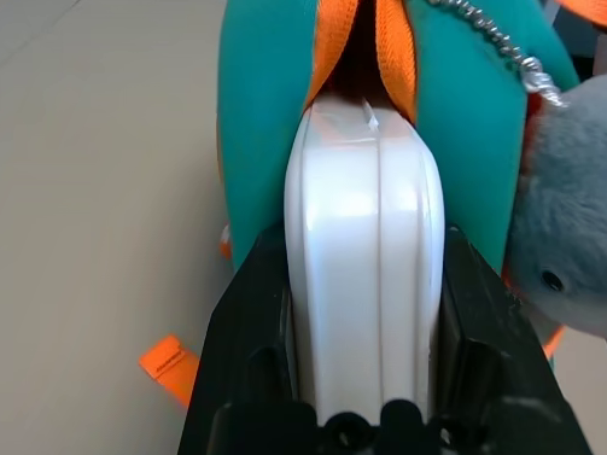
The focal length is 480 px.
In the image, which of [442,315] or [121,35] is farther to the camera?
[121,35]

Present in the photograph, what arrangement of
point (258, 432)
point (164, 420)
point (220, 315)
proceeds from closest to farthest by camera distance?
point (258, 432), point (220, 315), point (164, 420)

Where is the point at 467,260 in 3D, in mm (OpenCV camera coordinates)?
(33, 7, 95)

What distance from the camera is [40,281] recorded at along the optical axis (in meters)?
0.323

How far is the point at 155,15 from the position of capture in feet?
1.968

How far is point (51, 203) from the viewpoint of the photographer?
14.64 inches

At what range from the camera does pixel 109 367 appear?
288mm

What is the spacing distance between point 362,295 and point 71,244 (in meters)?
0.312

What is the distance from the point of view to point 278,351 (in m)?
0.079

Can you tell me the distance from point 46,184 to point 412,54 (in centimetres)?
36.2

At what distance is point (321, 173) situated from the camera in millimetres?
89

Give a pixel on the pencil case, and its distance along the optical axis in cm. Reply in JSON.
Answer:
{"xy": [365, 233], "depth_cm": 8.7}

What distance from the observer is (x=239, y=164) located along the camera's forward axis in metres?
0.116

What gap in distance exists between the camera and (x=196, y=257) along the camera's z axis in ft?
1.140

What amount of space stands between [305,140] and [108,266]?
0.280m

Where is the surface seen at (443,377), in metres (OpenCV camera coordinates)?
(0.026, 0.028, 0.087)

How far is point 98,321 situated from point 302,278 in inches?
10.18

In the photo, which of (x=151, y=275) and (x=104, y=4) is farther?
(x=104, y=4)
